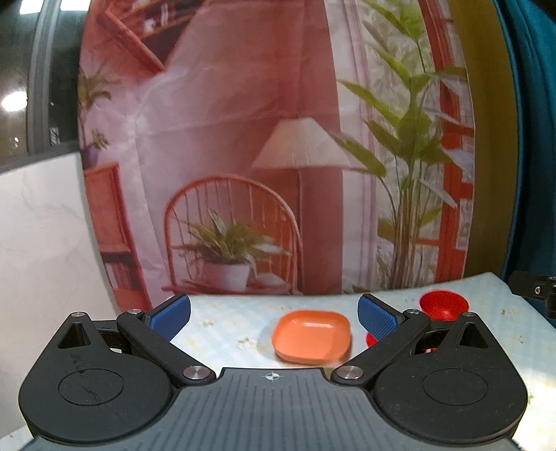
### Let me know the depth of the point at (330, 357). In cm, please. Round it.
40

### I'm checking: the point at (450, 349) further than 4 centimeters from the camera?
yes

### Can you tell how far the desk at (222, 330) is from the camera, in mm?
549

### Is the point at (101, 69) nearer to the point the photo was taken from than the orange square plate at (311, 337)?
no

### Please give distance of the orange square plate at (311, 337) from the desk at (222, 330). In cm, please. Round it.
20

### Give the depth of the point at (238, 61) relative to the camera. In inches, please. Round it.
22

